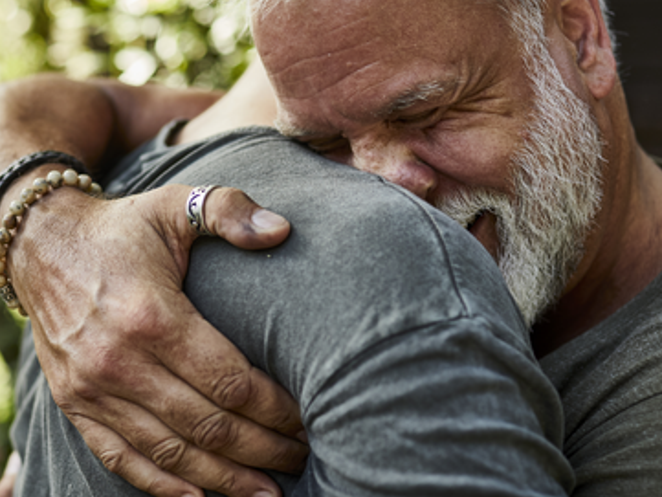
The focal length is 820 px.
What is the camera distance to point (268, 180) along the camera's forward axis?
1057mm

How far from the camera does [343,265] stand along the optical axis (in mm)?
841

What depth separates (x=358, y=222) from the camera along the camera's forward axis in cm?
87

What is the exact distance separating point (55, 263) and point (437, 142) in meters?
0.63

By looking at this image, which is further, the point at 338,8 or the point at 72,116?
the point at 72,116

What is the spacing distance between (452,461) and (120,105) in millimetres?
1555

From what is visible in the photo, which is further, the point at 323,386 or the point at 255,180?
the point at 255,180

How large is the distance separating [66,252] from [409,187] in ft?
1.76

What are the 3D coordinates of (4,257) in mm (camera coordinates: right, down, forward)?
(-527, 15, 1283)

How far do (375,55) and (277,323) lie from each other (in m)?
0.54

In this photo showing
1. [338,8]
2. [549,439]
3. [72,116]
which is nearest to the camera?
[549,439]

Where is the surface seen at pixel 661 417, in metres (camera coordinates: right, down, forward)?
(0.44, 0.22, 1.15)

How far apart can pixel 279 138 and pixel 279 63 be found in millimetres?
148

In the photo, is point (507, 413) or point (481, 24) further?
point (481, 24)

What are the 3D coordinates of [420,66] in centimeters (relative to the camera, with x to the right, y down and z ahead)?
(13, -28, 126)

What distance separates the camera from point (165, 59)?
3.05 m

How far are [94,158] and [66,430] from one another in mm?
902

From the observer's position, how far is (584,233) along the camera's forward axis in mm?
1437

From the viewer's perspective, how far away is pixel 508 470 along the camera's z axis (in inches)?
31.0

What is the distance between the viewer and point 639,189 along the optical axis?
158 cm

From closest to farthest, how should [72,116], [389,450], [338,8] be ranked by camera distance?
[389,450], [338,8], [72,116]

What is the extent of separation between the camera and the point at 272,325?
0.89 metres

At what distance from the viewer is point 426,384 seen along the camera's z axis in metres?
0.78
